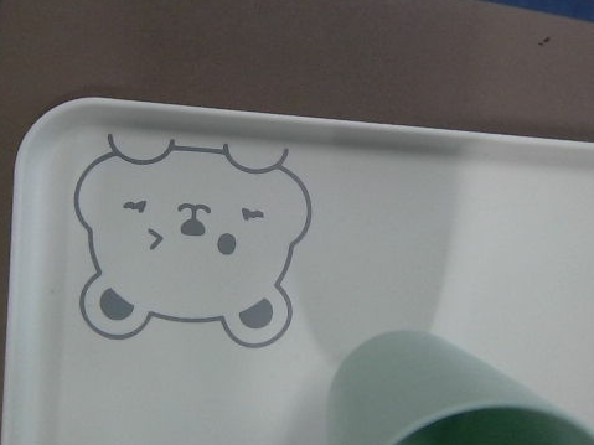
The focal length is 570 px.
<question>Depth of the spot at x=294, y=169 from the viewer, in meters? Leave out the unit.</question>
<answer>0.253</answer>
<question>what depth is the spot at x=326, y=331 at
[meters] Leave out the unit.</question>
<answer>0.263</answer>
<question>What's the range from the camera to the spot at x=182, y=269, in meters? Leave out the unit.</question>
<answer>0.253</answer>
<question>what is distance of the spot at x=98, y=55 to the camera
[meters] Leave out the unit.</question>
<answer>0.242</answer>
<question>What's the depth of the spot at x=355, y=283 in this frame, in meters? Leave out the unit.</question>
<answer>0.261</answer>
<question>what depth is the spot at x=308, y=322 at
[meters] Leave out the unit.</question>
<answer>0.262</answer>
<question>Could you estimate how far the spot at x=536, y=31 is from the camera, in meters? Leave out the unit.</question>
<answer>0.258</answer>
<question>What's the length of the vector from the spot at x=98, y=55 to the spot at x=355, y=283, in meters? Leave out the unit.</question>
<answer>0.151</answer>
